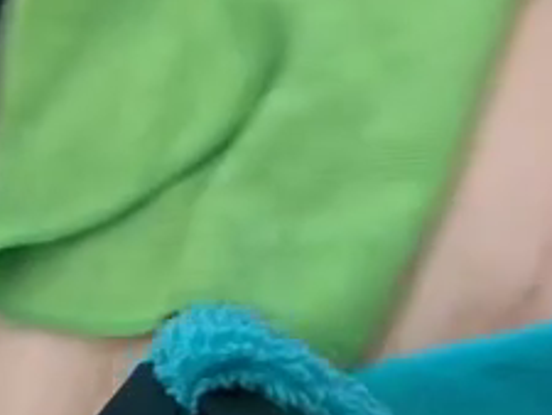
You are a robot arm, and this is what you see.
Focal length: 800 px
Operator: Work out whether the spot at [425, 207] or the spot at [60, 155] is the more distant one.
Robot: The spot at [60, 155].
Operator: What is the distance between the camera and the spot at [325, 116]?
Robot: 27 cm.
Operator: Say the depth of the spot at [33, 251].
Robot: 29 cm.
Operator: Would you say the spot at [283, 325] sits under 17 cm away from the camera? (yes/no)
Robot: No.
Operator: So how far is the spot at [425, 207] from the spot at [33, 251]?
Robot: 14 cm.
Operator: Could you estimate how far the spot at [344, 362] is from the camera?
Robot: 23 cm.
